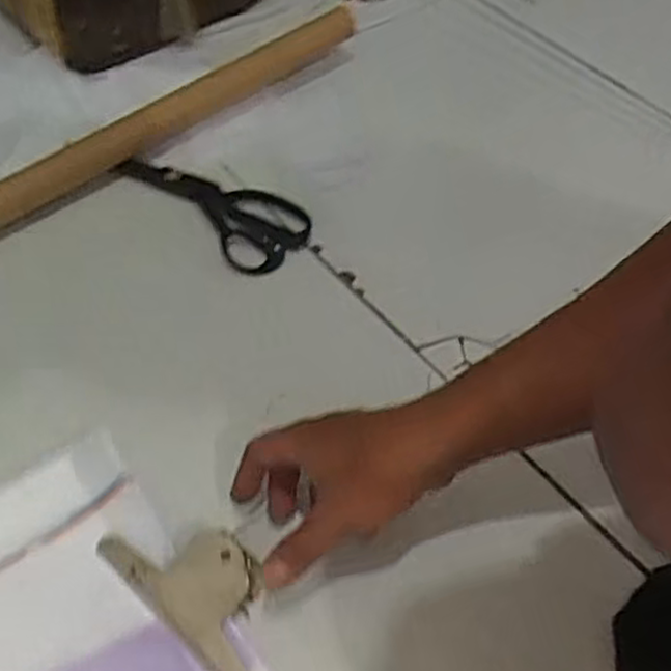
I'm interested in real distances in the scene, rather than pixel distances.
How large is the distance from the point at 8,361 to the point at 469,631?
14.81 inches

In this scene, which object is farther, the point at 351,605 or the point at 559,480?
the point at 559,480

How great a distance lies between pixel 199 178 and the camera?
0.696 meters

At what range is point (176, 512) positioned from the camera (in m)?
0.502

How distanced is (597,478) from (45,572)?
1.190ft

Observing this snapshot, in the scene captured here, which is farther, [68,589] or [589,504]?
[589,504]

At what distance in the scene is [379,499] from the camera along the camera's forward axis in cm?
42.3

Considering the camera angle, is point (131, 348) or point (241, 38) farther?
point (241, 38)

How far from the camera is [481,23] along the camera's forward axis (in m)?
0.942

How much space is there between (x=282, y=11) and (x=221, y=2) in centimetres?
13.7

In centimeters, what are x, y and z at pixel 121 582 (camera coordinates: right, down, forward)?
(-13.1, 15.2, 47.2)

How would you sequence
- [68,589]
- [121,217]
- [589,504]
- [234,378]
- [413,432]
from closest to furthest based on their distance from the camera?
[413,432] < [68,589] < [589,504] < [234,378] < [121,217]

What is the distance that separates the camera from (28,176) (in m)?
0.652

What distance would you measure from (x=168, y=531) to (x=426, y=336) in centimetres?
25.1

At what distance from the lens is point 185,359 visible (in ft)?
1.972

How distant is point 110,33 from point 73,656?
0.607 m

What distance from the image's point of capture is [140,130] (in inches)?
27.32

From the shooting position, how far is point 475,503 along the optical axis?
1.748 feet

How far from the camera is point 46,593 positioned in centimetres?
46.5

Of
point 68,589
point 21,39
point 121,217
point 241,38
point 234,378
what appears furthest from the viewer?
point 241,38

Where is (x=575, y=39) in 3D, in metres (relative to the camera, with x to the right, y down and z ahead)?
(0.316, -0.390, 1.097)

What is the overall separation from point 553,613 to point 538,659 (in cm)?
3.1

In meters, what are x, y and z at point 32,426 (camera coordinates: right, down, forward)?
(-0.214, 0.065, 0.547)
